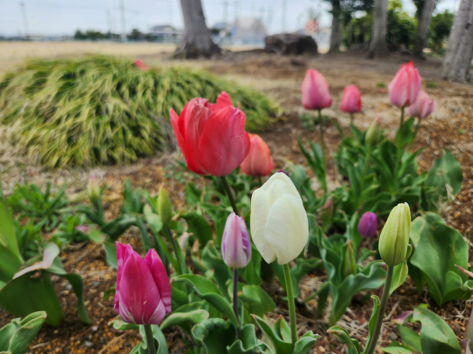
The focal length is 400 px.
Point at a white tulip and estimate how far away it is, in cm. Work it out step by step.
Location: (279, 220)
Endpoints: (275, 173), (282, 264)
Size in the image = √((282 - 275)² + (264 - 173)²) = 91 px
Physical size ≈ 5.8 cm
Distance from the camera = focal length × physical size / size in the image = 400 × 5.8 / 91 = 25.5 cm
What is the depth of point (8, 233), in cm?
39.6
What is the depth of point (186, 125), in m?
0.316
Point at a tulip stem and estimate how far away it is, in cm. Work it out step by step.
Location: (291, 302)
Endpoints: (286, 263), (293, 347)
Size in the image = √((293 - 286)² + (347 - 263)²) = 84 px
Physical size ≈ 6.3 cm
Distance from the camera = focal length × physical size / size in the image = 400 × 6.3 / 84 = 30.0 cm
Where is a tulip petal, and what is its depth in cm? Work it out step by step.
Location: (261, 224)
Endpoints: (256, 189), (266, 262)
Size in the image = √((266 - 256)² + (262 - 189)²) = 74 px
Physical size ≈ 4.7 cm
Distance from the camera = focal length × physical size / size in the image = 400 × 4.7 / 74 = 25.4 cm
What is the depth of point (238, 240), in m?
0.292
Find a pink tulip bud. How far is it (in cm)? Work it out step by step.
Location: (142, 287)
Endpoints: (128, 244), (149, 323)
Size in the image = √((149 - 128)² + (323 - 244)²) = 82 px
Physical size ≈ 5.4 cm
Distance from the camera = focal length × physical size / size in the image = 400 × 5.4 / 82 = 26.3 cm
